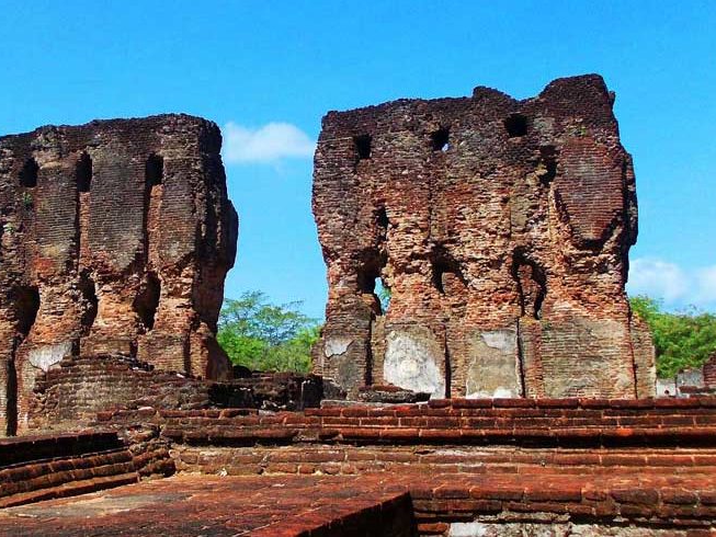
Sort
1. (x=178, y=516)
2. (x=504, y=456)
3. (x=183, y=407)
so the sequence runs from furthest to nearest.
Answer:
(x=183, y=407) > (x=504, y=456) > (x=178, y=516)

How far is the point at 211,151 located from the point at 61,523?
1562 cm

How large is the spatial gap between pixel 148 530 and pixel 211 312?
15.4 meters

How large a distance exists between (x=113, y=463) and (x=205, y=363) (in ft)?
35.9

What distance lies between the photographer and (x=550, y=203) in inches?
731

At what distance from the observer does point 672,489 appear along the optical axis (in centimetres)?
562

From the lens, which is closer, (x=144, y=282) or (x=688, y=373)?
(x=144, y=282)

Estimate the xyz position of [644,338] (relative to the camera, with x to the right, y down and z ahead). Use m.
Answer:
(4.97, 1.22, 17.66)

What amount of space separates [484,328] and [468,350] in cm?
49

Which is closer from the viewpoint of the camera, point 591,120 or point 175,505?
point 175,505

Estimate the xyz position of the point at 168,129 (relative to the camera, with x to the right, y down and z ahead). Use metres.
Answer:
(-3.86, -2.83, 19.71)

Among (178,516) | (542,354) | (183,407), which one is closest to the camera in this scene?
(178,516)

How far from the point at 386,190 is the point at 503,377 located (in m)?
4.32

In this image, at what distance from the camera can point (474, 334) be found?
1817 centimetres

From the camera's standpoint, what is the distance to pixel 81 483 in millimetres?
6783

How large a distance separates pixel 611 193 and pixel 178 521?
14.7 meters

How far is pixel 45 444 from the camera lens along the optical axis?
6828 millimetres

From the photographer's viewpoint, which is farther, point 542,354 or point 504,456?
point 542,354

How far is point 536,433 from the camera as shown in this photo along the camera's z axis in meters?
7.73

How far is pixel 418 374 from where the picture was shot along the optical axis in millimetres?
18122

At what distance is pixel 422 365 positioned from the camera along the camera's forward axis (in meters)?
18.2

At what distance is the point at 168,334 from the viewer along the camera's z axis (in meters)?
18.4

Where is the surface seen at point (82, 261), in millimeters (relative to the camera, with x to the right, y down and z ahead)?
(-5636, -147, 19665)
